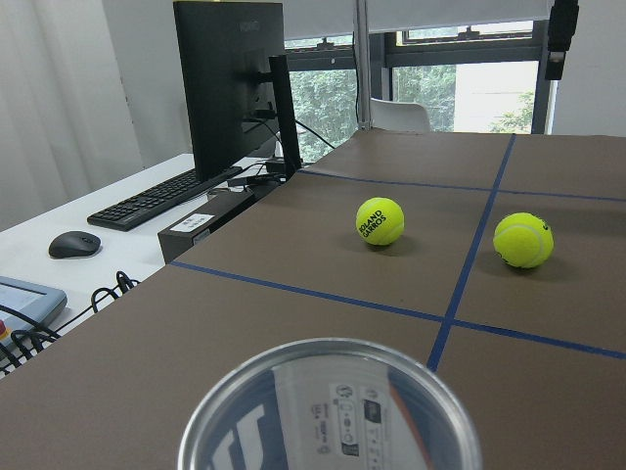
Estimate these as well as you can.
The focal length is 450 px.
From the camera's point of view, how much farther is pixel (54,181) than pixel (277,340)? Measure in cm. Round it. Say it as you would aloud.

One hundred eighty-four centimetres

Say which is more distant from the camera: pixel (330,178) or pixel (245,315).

Pixel (330,178)

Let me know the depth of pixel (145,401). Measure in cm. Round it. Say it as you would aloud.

Forty-two centimetres

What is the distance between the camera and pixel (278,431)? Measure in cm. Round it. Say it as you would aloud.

Sixteen centimetres

